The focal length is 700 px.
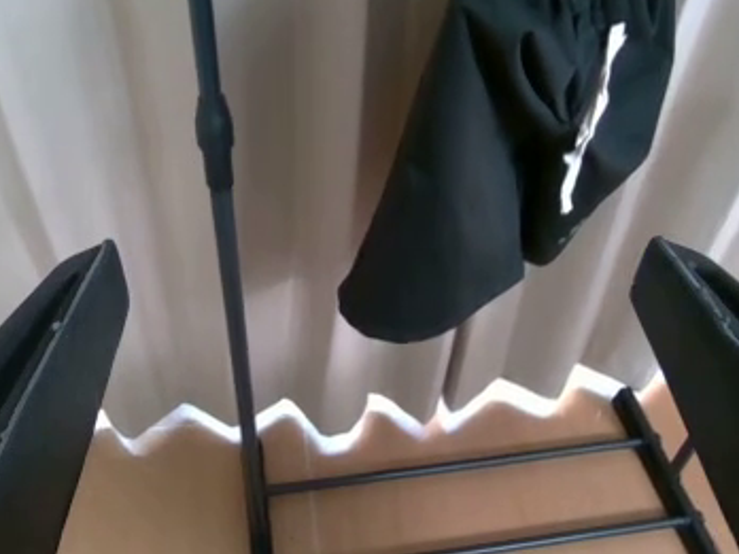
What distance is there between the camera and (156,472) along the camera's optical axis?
50.34 inches

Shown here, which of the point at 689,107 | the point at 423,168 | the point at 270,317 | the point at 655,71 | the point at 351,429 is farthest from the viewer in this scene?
the point at 351,429

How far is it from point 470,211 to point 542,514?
0.835m

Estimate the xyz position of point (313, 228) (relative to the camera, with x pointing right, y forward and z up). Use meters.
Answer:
(-0.083, 1.007, 0.071)

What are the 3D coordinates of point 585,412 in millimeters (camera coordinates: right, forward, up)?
(426, 1403, -270)

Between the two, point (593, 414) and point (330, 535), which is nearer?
point (330, 535)

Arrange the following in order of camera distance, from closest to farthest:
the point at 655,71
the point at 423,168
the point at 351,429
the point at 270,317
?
the point at 423,168 < the point at 655,71 < the point at 270,317 < the point at 351,429

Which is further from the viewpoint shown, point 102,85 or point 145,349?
point 145,349

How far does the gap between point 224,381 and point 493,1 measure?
3.130 ft

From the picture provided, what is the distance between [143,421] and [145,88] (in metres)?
0.697

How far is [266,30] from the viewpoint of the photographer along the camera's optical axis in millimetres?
801

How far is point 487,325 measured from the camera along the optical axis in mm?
1197

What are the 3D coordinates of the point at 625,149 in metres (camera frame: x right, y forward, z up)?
(0.268, 0.750, 0.134)

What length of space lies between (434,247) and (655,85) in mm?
354

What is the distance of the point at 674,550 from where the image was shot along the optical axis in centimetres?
120.0

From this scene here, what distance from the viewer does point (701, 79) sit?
973 millimetres

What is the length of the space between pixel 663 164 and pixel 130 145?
77.8 centimetres

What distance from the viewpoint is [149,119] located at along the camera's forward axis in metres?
0.877

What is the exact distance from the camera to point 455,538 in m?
1.198

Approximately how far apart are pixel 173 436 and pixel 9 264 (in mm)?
498

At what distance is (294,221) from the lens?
1.023 m

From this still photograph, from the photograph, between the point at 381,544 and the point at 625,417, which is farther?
the point at 625,417

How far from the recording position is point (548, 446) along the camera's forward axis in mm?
1339
